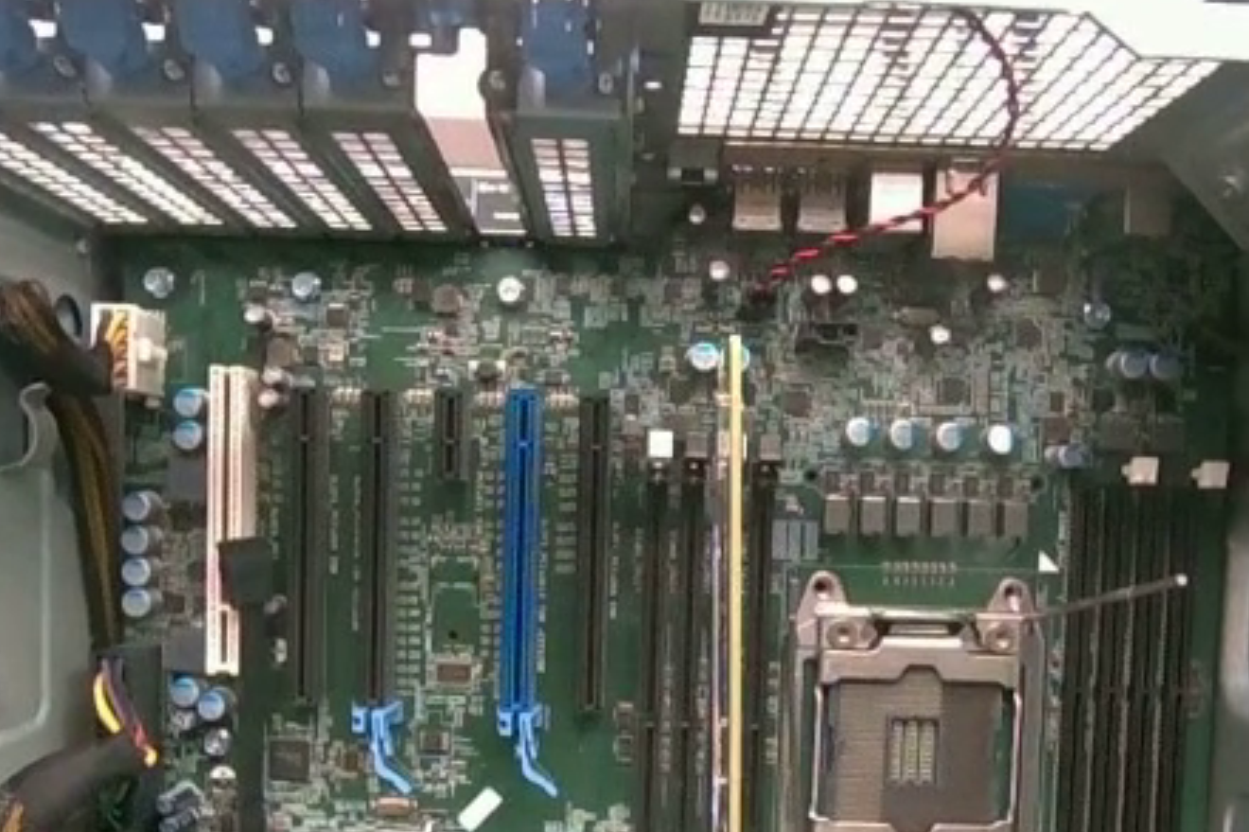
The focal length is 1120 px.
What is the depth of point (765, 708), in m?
0.329
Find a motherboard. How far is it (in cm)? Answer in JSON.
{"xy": [441, 546], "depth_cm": 32.6}
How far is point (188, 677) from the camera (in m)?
0.319
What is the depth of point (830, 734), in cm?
32.8
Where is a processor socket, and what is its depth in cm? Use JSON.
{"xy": [915, 725], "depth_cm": 33.0}
